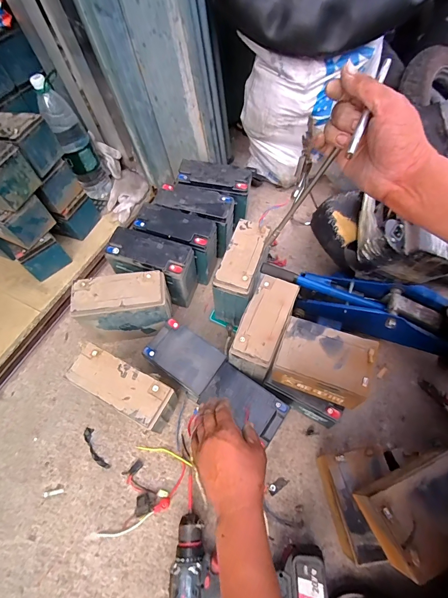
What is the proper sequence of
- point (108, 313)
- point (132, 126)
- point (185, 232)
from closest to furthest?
point (108, 313)
point (185, 232)
point (132, 126)

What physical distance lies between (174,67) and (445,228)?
2.184 ft

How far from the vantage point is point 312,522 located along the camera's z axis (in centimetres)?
57.1

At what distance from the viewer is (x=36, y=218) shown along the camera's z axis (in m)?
0.764

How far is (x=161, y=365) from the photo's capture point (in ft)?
2.044

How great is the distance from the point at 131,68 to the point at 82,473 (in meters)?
0.859

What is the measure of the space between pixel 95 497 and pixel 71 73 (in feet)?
3.355

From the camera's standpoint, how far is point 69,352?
2.440ft

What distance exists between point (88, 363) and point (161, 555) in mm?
370

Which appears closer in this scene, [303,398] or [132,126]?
[303,398]

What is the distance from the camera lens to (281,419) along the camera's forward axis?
57.4 cm

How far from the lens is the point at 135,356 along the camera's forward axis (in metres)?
0.730

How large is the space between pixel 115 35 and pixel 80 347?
26.17 inches

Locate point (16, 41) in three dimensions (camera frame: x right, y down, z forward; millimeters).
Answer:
(-514, -638, 785)

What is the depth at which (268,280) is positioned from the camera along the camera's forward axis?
2.075 feet

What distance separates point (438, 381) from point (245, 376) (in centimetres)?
41.2

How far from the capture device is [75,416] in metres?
0.673

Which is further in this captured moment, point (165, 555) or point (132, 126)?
point (132, 126)

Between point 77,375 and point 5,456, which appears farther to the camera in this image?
point 5,456

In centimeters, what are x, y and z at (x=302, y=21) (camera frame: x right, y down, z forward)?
(14.7, -51.8, 59.2)

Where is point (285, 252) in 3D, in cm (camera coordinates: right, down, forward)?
(16.9, -12.8, 87.6)

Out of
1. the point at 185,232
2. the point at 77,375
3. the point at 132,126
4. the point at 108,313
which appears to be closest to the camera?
the point at 77,375

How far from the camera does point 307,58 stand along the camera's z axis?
26.01 inches
